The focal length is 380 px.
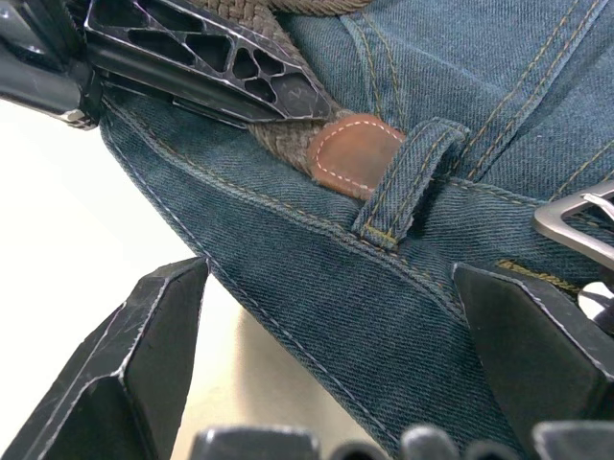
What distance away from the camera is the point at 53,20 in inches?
3.47

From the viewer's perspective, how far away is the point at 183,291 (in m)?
0.083

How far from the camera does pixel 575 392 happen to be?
2.44 inches

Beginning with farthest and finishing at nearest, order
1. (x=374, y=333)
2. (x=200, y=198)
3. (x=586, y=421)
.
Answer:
(x=200, y=198)
(x=374, y=333)
(x=586, y=421)

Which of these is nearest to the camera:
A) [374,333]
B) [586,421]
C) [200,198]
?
[586,421]

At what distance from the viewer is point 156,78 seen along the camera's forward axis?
107 millimetres

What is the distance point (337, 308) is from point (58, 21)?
0.101 meters

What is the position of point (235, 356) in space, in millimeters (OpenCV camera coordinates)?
(-21, 37, 112)

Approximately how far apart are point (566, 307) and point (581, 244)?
1.06 inches

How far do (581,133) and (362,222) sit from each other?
0.072 m

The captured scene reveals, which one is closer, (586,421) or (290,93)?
(586,421)

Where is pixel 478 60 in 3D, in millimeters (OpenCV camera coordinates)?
(59, -60, 130)

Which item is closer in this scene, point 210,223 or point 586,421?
point 586,421

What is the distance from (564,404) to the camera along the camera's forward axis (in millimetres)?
64

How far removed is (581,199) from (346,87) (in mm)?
82

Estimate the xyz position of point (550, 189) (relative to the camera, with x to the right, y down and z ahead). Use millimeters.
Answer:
(68, -12, 105)

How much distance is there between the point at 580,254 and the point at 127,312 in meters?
0.103

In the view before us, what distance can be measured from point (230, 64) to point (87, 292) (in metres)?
0.095

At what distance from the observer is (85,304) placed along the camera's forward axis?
0.134 m

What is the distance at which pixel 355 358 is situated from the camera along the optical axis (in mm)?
103

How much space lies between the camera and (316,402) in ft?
0.339

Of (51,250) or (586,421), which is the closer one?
(586,421)

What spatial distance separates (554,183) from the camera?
10.6 centimetres
